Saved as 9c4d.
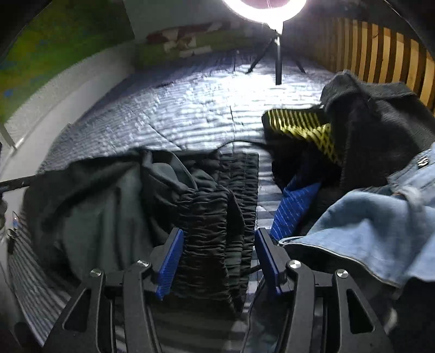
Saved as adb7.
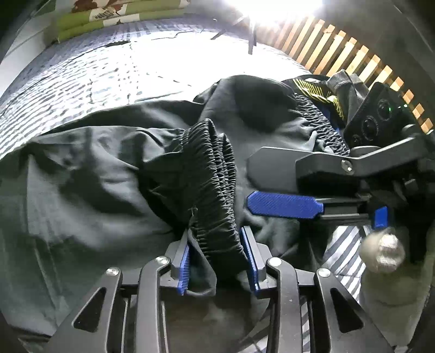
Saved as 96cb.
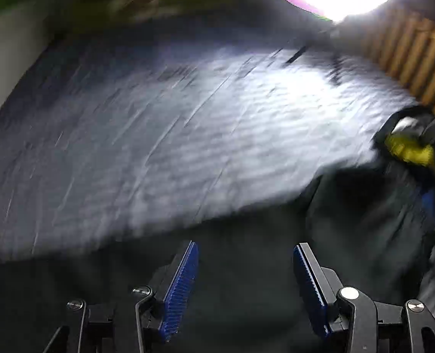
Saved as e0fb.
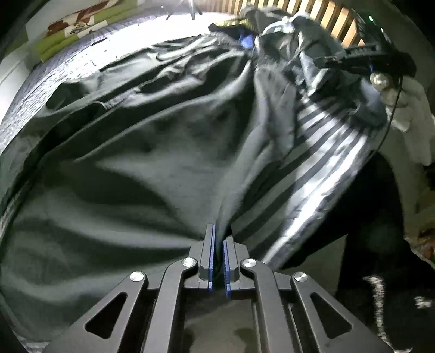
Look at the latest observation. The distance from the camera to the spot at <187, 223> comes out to 16 cm.
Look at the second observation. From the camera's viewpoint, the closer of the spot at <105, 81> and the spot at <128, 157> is the spot at <128, 157>.
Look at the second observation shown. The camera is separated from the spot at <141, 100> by 21 cm.
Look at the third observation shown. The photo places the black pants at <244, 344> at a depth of 23 cm.
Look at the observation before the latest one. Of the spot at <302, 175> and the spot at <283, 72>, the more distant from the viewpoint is the spot at <283, 72>.
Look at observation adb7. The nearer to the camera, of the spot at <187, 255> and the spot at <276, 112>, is the spot at <187, 255>.
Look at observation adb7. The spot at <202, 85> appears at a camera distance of 26 cm.
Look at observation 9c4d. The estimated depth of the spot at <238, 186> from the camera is 18 cm.
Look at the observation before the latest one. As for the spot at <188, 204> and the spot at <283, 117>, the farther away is the spot at <283, 117>.
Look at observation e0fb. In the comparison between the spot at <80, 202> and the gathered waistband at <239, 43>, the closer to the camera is the spot at <80, 202>.
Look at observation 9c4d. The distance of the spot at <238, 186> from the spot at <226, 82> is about 38 cm.
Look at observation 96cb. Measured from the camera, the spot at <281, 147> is 42 cm away.
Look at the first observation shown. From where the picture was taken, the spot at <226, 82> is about 40 cm away.
